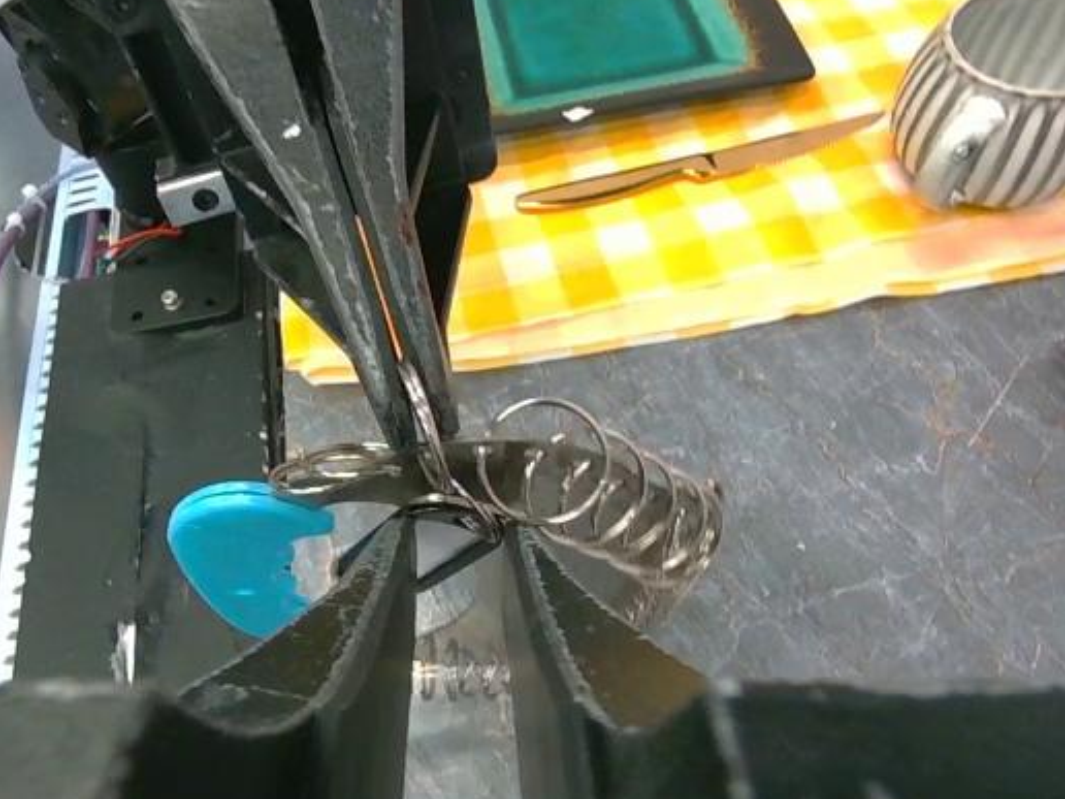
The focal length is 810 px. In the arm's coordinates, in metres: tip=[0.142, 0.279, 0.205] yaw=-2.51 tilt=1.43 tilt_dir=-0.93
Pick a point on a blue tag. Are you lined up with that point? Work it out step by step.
Blue tag: at (234, 531)
Where the gripper would land if lowered vertically: (507, 748)
Gap right in the picture ≈ -0.049 m
Gap up in the picture ≈ 0.011 m
Picture right, in the arm's axes = (cos(yaw), sin(yaw)) = (cos(-2.51), sin(-2.51)) = (-0.807, -0.590)
Picture up, in the arm's axes = (-sin(yaw), cos(yaw)) = (0.590, -0.807)
Move = gap right * picture right + gap up * picture up = -0.049 * (-0.807, -0.590) + 0.011 * (0.590, -0.807) = (0.046, 0.020) m
New position = tip + move = (0.142, 0.279) + (0.046, 0.020) = (0.188, 0.299) m
Length of the move = sqrt(0.046^2 + 0.020^2) = 0.050 m
Lined up (within 0.02 m)? 0.050 >= 0.02, so no
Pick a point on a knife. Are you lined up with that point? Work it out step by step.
Knife: at (706, 166)
Where the gripper would land if lowered vertically: (507, 748)
Gap right in the picture ≈ 0.122 m
Gap up in the picture ≈ 0.299 m
Picture right, in the arm's axes = (cos(yaw), sin(yaw)) = (cos(-2.51), sin(-2.51)) = (-0.807, -0.590)
Picture up, in the arm's axes = (-sin(yaw), cos(yaw)) = (0.590, -0.807)
Move = gap right * picture right + gap up * picture up = 0.122 * (-0.807, -0.590) + 0.299 * (0.590, -0.807) = (0.078, -0.313) m
New position = tip + move = (0.142, 0.279) + (0.078, -0.313) = (0.220, -0.034) m
Length of the move = sqrt(0.078^2 + (-0.313)^2) = 0.323 m
Lined up (within 0.02 m)? 0.323 >= 0.02, so no
